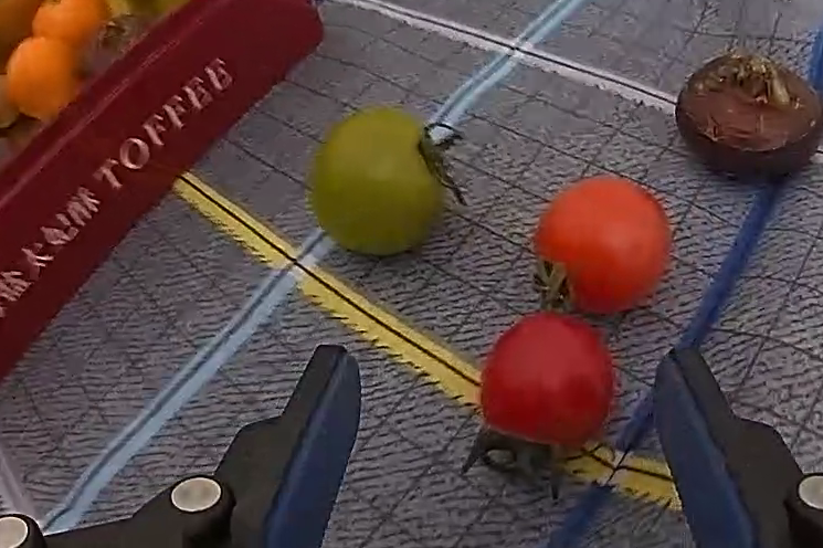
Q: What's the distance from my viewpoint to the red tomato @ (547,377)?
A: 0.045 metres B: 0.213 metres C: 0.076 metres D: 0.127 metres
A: D
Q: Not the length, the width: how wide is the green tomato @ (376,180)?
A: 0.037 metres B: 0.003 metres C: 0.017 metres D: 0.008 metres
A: A
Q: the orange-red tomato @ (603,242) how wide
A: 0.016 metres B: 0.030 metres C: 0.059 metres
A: B
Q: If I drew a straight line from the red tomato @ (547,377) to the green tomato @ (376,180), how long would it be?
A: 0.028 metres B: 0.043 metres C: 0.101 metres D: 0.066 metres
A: D
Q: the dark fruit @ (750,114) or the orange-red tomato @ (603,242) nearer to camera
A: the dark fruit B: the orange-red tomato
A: B
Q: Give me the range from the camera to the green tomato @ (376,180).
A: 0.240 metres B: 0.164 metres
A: B
